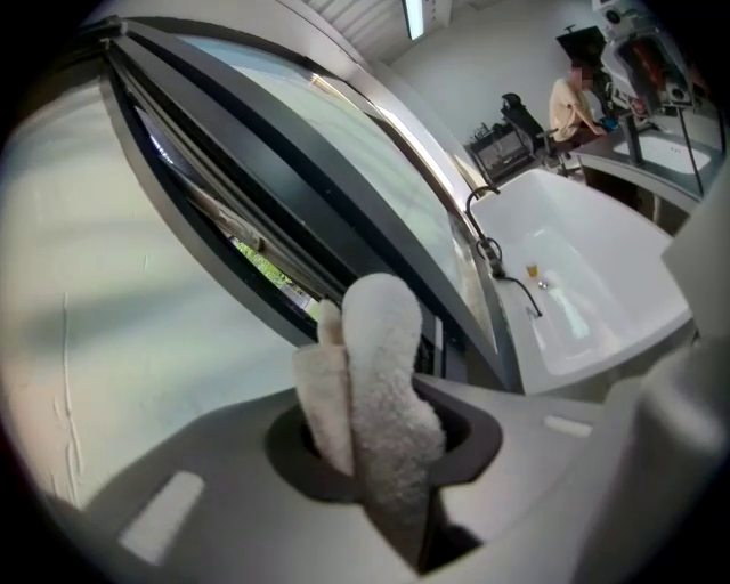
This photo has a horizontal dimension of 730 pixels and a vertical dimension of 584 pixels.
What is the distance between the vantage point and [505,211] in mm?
1087

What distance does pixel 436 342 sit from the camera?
0.147 metres

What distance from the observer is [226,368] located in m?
0.134

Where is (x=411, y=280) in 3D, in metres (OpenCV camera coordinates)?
(0.035, -0.008, 0.148)

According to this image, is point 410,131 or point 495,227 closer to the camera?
point 495,227

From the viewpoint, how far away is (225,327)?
5.80 inches

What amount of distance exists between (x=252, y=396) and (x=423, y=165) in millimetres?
1869

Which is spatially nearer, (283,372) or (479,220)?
(283,372)

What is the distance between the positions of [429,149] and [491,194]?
4.470 ft

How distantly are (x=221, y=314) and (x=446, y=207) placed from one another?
1837 mm

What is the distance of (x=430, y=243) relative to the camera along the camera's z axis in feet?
1.938

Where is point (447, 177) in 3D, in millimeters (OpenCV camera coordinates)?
(1048, -1527, 1990)

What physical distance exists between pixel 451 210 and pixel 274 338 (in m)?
1.825

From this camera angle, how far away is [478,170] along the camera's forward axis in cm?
204.7

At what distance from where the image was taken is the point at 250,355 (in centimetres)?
15.8

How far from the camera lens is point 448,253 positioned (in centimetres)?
74.5

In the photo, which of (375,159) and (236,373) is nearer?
(236,373)

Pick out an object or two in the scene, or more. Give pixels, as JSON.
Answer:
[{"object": "white cloth", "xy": [382, 392]}]
